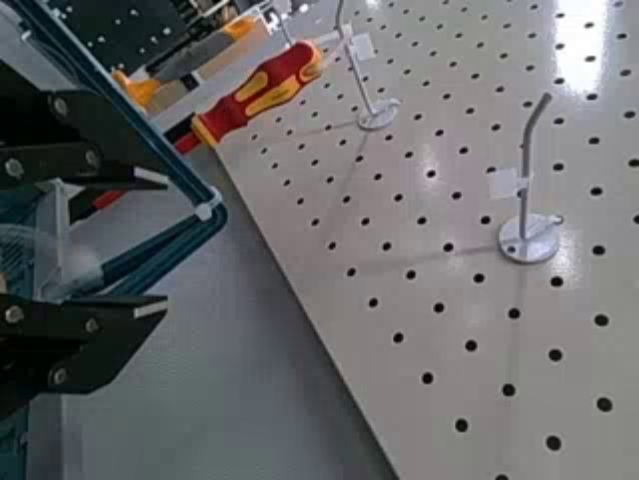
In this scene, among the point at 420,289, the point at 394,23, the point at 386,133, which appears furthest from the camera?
the point at 394,23

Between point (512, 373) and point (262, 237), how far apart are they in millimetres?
235

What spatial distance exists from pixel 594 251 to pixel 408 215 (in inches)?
4.46

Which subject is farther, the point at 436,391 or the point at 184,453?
the point at 184,453

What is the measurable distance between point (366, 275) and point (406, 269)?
0.027 m

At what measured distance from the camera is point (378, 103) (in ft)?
1.208

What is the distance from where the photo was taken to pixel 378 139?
0.348 metres

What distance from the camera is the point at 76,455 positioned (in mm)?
197

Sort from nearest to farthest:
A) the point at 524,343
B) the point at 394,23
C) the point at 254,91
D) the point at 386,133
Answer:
the point at 524,343, the point at 254,91, the point at 386,133, the point at 394,23

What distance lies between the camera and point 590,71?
0.295 m

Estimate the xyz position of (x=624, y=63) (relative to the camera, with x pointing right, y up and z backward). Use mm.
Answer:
(212, 124, -287)

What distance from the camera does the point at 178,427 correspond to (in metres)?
0.311

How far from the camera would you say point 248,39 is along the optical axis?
1.435 feet

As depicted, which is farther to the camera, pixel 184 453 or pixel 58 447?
pixel 184 453

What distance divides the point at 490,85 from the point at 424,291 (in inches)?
7.19

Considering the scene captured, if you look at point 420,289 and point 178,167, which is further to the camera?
point 420,289

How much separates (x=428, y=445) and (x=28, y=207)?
1.091 ft

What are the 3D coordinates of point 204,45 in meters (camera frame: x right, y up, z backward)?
(-0.112, 0.192, -0.432)

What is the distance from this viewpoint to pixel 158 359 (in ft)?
1.163

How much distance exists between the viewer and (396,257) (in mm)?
277

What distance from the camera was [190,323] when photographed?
0.361m

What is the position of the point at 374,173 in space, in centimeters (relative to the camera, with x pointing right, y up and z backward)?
(4.2, 5.1, -32.7)

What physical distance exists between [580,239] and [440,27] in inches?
10.38
